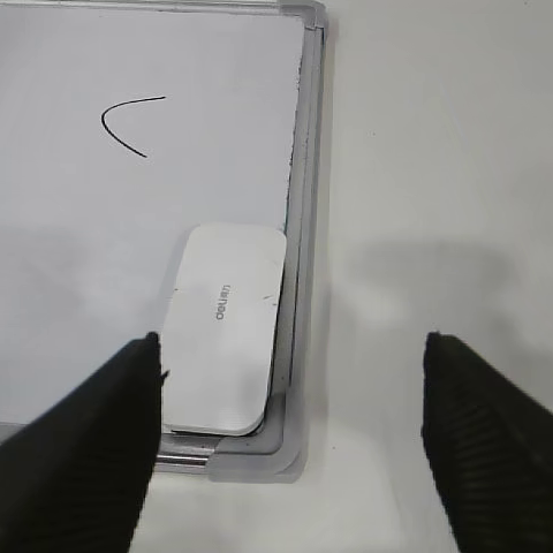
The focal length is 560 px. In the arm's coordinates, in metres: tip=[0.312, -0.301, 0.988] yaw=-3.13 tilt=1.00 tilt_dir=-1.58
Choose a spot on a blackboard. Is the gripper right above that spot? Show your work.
Blackboard: at (40, 255)
Spot straight below the gripper: (272, 522)
Gap right in the image ≈ -0.154 m
Gap up in the image ≈ 0.166 m
Image right, in the arm's axes = (cos(yaw), sin(yaw)) = (cos(-3.13), sin(-3.13)) = (-1.000, -0.012)
Image up, in the arm's axes = (-sin(yaw), cos(yaw)) = (0.012, -1.000)
Move = gap right · image right + gap up · image up = -0.154 · (-1.000, -0.012) + 0.166 · (0.012, -1.000) = (0.156, -0.164) m
Goal = tip + move = (0.312, -0.301) + (0.156, -0.164) = (0.468, -0.465) m
Length of the move = √(0.156² + (-0.164)²) = 0.226 m
Lined up (within 0.02 m)? 0.226 ≥ 0.02, so no
